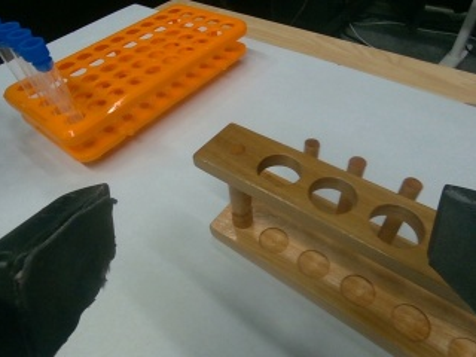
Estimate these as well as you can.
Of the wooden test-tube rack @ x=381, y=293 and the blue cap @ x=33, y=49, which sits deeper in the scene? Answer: blue cap
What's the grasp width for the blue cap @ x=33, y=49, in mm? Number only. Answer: 17
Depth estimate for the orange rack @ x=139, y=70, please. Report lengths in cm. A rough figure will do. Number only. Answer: 32
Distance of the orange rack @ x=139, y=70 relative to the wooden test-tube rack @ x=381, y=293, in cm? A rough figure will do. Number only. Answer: 28
